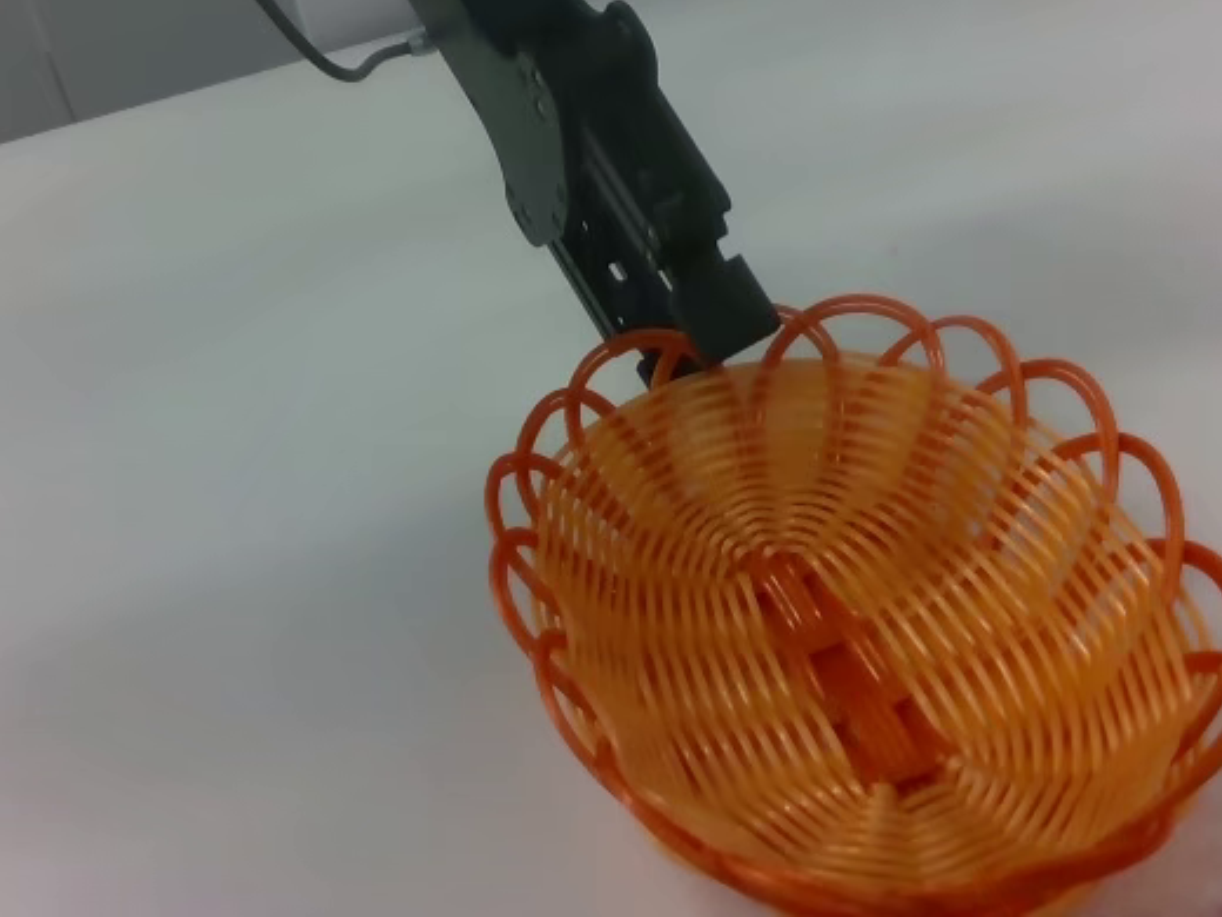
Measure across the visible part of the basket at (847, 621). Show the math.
Real size ≈ 12.0 cm
Edges: (536, 675), (1216, 556)
Size in the image = √((1216 - 536)² + (675 - 556)²) = 690 px
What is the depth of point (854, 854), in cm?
24.8
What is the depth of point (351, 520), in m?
0.379
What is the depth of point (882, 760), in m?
0.268
